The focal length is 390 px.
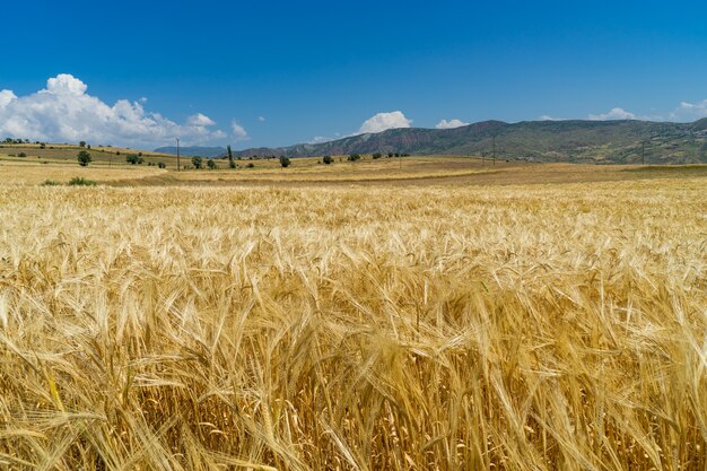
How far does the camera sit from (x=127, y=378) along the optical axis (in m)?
1.09

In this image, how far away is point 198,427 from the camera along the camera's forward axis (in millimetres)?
1203

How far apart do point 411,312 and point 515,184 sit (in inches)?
2059

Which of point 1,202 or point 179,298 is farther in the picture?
point 1,202

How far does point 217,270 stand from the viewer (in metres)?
2.13

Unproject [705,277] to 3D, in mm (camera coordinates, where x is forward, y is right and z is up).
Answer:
(2471, 2254, -268)

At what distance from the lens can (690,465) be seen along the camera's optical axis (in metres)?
1.01

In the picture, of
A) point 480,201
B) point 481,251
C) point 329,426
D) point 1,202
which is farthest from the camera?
point 480,201

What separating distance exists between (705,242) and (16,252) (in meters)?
6.32

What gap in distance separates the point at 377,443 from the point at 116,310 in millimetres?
1131

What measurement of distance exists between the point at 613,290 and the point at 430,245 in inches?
79.2

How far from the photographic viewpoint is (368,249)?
349cm

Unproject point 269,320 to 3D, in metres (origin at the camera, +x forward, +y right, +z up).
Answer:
(1.44, -0.31, -0.32)

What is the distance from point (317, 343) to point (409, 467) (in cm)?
43

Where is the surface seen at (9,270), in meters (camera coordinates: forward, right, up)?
(2.39, -2.13, -0.22)

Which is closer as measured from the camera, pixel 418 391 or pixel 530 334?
pixel 418 391

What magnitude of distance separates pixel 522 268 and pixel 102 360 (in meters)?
2.05

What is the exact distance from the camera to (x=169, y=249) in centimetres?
324

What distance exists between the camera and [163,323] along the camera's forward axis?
4.61ft

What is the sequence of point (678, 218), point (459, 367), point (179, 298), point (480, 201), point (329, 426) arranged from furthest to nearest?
point (480, 201) → point (678, 218) → point (179, 298) → point (459, 367) → point (329, 426)

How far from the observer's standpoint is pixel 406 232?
227 inches

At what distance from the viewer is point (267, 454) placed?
1.13 meters
